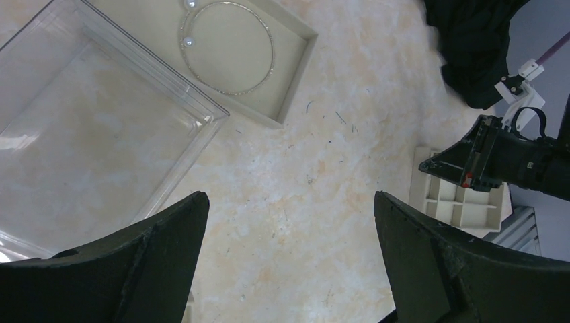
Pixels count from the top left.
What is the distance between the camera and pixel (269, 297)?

14.9in

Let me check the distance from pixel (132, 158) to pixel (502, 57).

22.6in

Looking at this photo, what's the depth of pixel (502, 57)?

18.9in

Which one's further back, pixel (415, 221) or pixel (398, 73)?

pixel (398, 73)

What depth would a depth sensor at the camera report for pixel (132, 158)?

11.9in

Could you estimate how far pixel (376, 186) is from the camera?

17.8in

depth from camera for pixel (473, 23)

18.4in

